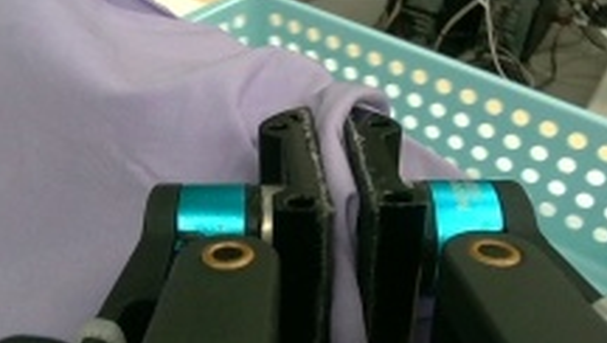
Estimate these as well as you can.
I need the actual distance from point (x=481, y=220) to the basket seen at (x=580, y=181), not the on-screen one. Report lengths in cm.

25.5 centimetres

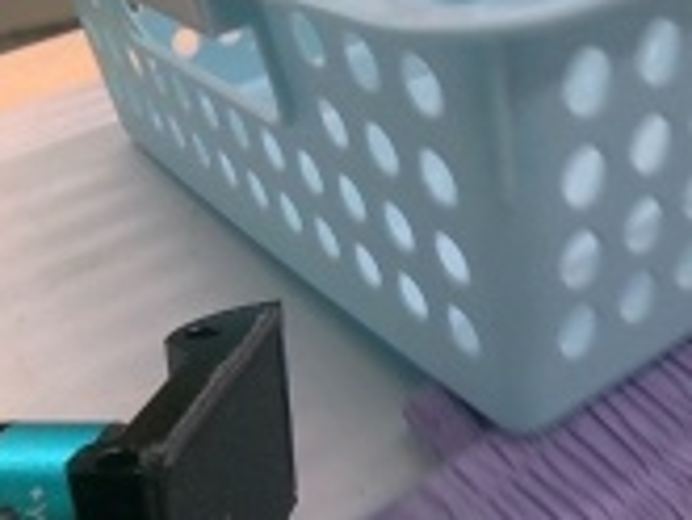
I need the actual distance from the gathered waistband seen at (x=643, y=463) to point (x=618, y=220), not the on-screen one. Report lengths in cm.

4.5 centimetres

